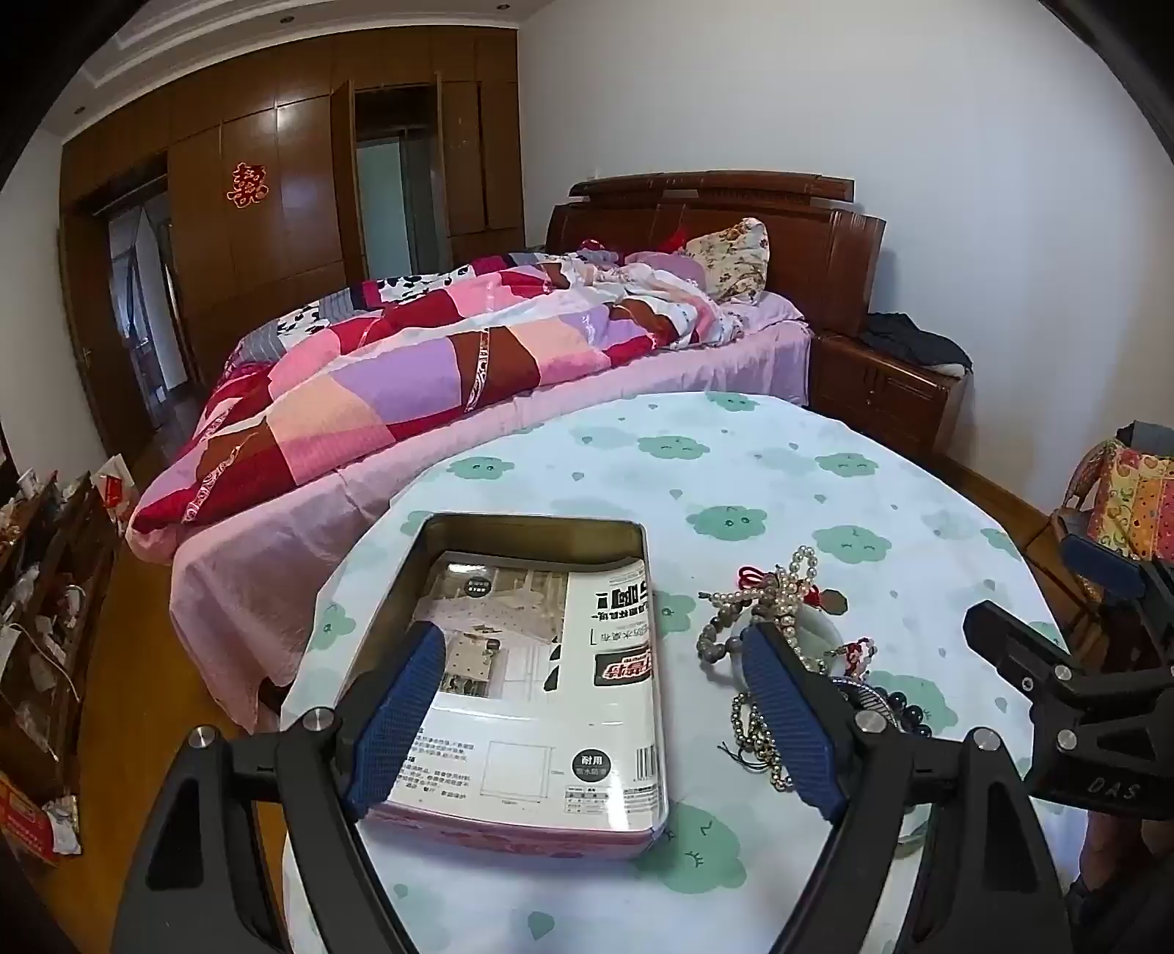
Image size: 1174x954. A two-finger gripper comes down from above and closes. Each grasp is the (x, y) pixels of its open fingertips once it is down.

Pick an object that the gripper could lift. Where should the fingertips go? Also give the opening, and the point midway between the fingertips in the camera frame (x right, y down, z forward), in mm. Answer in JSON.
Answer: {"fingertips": [[508, 807], [526, 878]], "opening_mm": 35, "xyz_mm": [-32, 142, 150]}

